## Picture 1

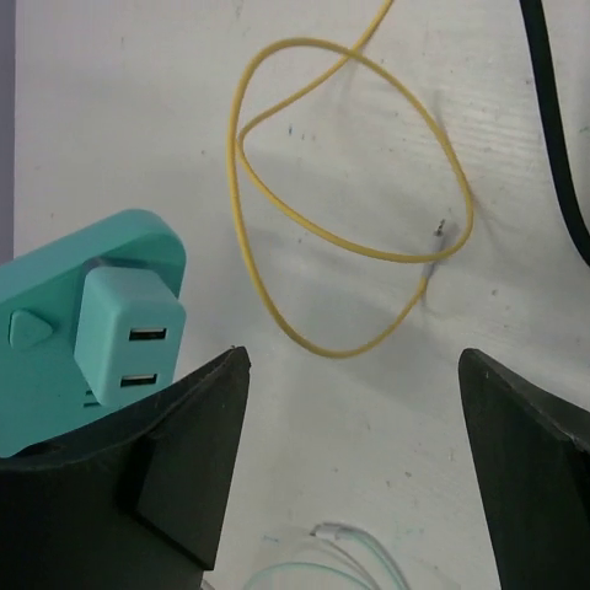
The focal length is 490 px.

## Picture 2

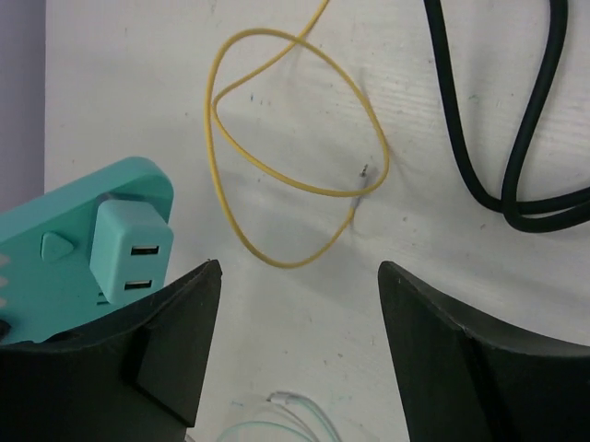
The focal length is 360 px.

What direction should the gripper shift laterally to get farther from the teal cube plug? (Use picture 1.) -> right
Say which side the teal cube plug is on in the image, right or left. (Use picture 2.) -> left
